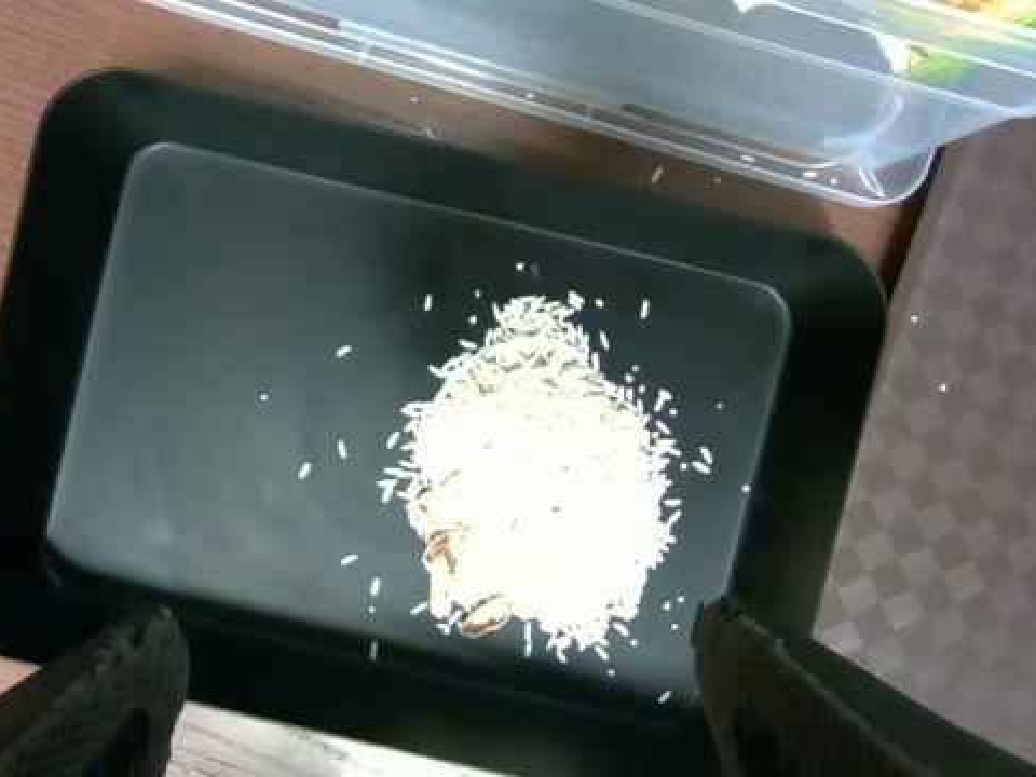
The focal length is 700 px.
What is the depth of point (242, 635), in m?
0.254
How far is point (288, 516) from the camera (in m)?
0.254
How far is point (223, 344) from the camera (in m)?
0.253
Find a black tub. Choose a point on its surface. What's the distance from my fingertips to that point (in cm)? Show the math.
Where the fingertips would meet: at (425, 638), depth ≈ 9.5 cm
Black tub: at (247, 234), depth ≈ 25.2 cm
Ahead = object depth - fingertip depth = 25.2 - 9.5 = 15.7 cm
Right of the fingertips ≈ -6.6 cm
Down from the fingertips ≈ -9.0 cm
Straight-line distance = √(ahead² + right² + down²) = √(15.7² + (-6.6)² + (-9.0)²) = 19.3 cm
